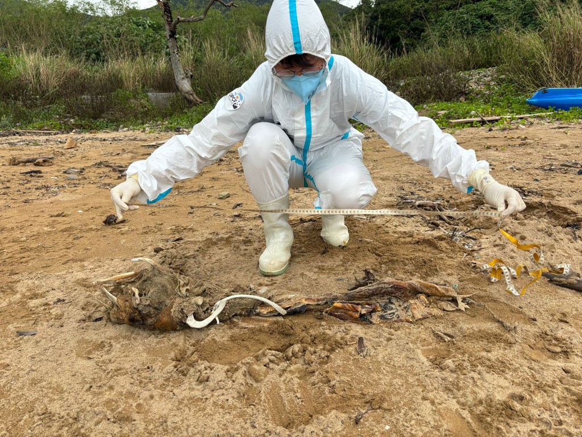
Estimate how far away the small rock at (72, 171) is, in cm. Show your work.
Endpoints: (63, 171), (84, 171)
Physical size ~ 23.6 cm
Size in pixels = 84 - 63 = 21 px
Focal length ~ 430 px
Depth = focal length * physical size / size in pixels = 430 * 23.6 / 21 = 483.2 cm
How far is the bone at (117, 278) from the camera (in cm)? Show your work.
Endpoints: (94, 284), (136, 272)
Physical size ~ 20.5 cm
Size in pixels = sqrt((136 - 94)**2 + (284 - 272)**2) = 44 px
Depth = focal length * physical size / size in pixels = 430 * 20.5 / 44 = 200.3 cm
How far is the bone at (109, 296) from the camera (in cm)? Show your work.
Endpoints: (100, 287), (119, 304)
Physical size ~ 11.3 cm
Size in pixels = sqrt((119 - 100)**2 + (304 - 287)**2) = 25 px
Depth = focal length * physical size / size in pixels = 430 * 11.3 / 25 = 194.4 cm
